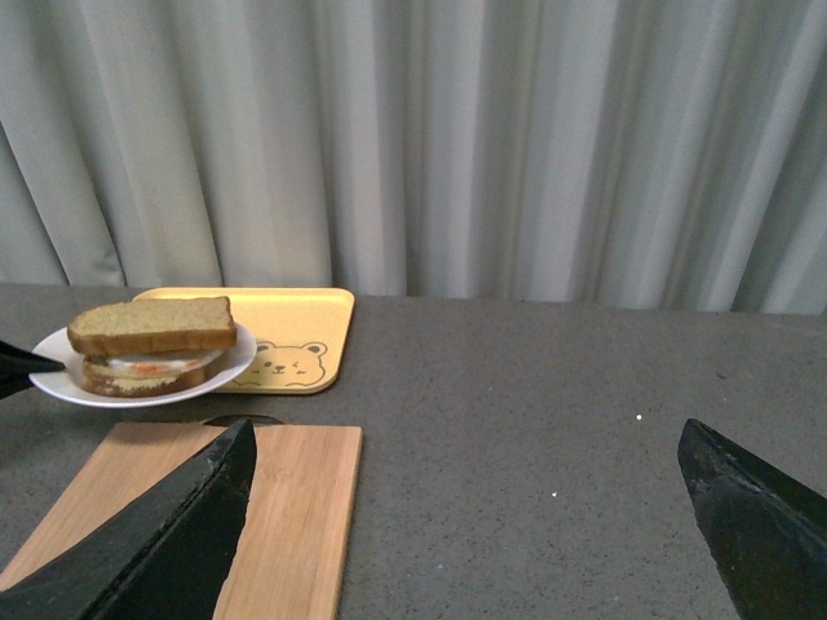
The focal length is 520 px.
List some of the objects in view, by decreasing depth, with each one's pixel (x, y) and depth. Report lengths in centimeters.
- yellow bear tray: [300, 333], 65.7 cm
- sandwich: [157, 346], 49.5 cm
- wooden cutting board: [288, 562], 36.0 cm

